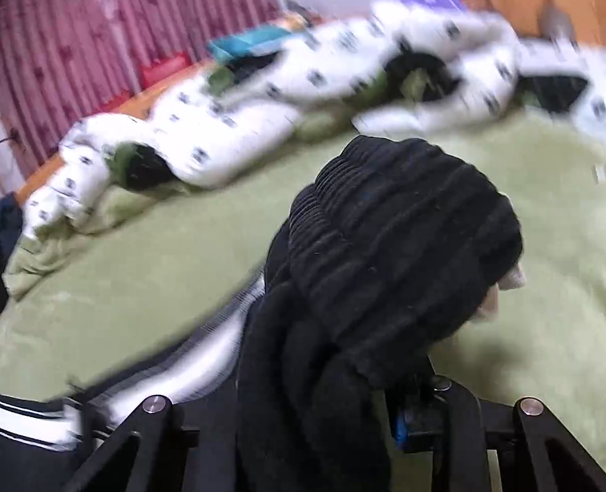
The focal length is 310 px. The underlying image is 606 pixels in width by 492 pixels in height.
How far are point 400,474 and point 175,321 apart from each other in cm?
27.5

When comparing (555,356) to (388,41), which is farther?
(388,41)

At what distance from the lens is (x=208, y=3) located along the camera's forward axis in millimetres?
1670

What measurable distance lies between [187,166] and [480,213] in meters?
0.581

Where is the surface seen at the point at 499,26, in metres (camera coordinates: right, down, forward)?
(0.352, -0.419, 0.388)

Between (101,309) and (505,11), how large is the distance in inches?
50.19

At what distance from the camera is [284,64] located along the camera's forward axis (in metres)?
0.536

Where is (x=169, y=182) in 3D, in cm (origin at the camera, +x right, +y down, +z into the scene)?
(-29.3, -13.6, 62.6)

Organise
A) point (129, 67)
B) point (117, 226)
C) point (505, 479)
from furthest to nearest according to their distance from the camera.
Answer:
point (129, 67) > point (117, 226) > point (505, 479)

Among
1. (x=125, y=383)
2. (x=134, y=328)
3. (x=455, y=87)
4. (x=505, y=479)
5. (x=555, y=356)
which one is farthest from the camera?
(x=455, y=87)

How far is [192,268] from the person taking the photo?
0.394m

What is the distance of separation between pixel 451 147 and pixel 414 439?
0.444 m

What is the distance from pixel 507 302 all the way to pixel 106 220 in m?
0.778

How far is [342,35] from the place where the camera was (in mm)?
504

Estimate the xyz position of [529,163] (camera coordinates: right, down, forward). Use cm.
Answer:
(28.9, -10.9, 31.5)

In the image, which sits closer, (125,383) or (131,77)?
(125,383)

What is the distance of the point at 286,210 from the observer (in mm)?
428

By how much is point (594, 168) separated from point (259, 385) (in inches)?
17.23

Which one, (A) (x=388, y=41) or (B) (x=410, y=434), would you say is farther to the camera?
(A) (x=388, y=41)

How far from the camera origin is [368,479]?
6.3 centimetres

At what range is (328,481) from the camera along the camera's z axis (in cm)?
6.1

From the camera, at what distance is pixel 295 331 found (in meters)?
0.088

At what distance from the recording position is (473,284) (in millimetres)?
74
